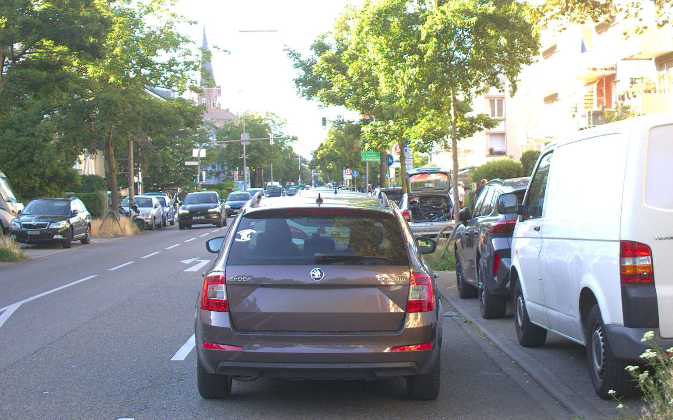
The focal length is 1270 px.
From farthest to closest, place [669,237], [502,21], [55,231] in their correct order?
[55,231]
[502,21]
[669,237]

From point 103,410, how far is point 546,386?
3.47 meters

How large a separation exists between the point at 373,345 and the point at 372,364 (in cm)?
12

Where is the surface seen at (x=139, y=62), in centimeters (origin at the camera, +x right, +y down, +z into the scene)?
(-700, -521, 4494)

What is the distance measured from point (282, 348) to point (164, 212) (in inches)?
1824

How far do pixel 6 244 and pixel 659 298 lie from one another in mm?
24139

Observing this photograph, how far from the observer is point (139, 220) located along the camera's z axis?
4928 cm

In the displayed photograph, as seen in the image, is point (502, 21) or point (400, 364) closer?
point (400, 364)

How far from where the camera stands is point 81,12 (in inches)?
1215

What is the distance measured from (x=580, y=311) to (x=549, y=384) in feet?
2.35

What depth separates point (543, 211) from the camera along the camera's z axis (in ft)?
37.7

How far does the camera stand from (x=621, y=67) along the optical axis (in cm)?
6044

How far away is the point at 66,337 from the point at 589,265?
234 inches

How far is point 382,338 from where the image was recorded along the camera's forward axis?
8.08 metres

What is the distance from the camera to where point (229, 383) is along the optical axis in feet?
28.7

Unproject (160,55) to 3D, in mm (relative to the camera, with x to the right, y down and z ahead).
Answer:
(-6337, -5517, 45527)

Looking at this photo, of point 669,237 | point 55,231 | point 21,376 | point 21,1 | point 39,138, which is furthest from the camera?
point 39,138

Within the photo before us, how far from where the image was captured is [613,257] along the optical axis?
8.50 metres

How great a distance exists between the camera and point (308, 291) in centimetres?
785

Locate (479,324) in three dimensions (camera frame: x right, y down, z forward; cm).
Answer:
(161, 128, 1427)

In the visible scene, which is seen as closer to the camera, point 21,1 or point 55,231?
point 21,1

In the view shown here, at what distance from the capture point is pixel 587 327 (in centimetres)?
934
